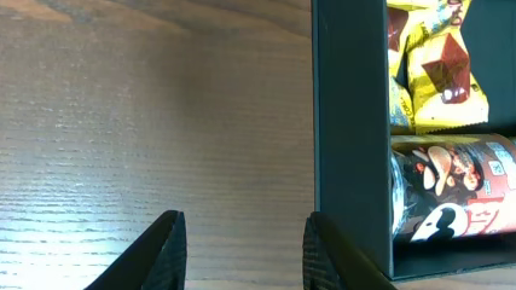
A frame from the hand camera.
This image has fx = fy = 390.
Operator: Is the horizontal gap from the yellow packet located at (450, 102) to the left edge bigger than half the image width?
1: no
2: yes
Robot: 2
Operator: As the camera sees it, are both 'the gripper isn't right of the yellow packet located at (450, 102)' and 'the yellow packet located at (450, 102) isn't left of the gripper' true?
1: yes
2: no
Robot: 1
